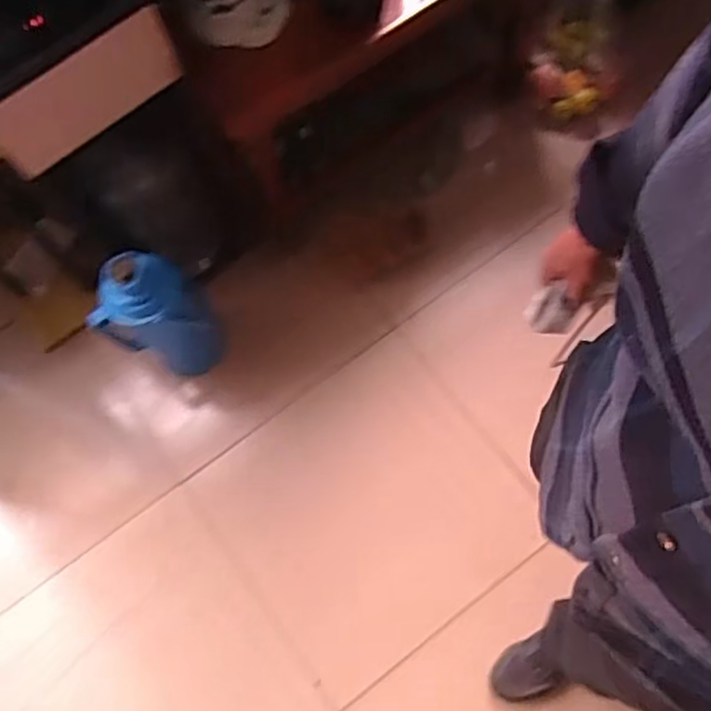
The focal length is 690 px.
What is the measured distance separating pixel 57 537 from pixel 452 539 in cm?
98.0

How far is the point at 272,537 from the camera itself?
1.46 m

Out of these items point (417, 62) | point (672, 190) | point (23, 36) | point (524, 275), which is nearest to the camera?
point (672, 190)

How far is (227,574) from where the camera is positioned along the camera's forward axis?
141.6 cm

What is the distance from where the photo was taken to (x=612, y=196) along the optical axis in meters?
0.58

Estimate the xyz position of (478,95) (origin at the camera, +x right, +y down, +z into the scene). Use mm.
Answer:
(292, -605, 1641)

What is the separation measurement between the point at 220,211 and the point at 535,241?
731mm

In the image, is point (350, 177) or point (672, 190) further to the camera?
point (350, 177)

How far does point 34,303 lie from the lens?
5.469ft

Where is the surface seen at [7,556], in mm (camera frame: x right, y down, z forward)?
(-809, 475, 1645)

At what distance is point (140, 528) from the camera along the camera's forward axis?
1.47m

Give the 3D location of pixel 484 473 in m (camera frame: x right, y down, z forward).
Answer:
(0.282, 0.258, 1.453)

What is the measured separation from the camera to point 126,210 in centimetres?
141.5

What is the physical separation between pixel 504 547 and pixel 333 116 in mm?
959

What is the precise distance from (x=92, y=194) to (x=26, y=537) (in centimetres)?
85.0

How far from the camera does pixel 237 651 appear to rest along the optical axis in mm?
1350

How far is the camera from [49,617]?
56.04 inches

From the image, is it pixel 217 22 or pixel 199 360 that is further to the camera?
pixel 199 360

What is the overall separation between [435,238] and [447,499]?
658 mm

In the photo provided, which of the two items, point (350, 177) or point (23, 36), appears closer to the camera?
point (23, 36)

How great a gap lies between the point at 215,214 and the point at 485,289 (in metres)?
0.62

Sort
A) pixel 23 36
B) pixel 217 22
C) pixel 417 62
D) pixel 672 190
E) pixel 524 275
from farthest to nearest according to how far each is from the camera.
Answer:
pixel 524 275, pixel 417 62, pixel 217 22, pixel 23 36, pixel 672 190

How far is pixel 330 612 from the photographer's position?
54.37 inches
